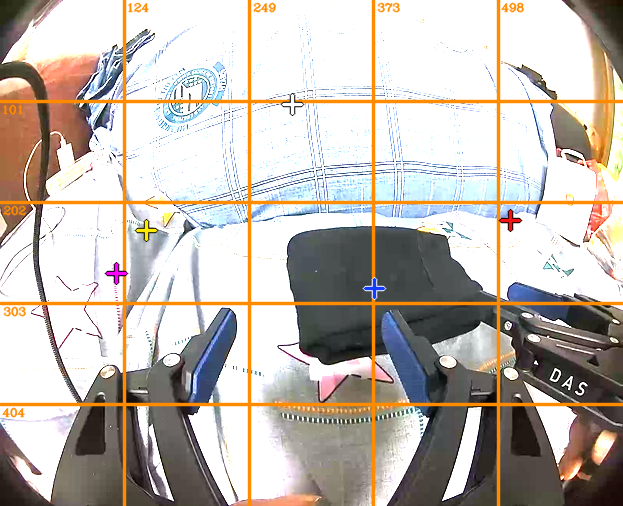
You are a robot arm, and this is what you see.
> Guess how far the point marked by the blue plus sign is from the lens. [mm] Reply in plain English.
It's 213 mm away.
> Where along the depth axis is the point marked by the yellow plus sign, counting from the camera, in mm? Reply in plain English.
About 314 mm.
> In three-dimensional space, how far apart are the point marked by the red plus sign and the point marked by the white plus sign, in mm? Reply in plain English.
The distance is about 563 mm.
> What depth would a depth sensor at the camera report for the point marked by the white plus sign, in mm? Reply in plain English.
I'd say 371 mm.
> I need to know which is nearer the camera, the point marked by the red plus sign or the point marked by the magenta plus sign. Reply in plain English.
The point marked by the magenta plus sign, by the look of it.
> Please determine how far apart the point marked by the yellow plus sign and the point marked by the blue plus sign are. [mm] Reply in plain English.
339 mm or so.
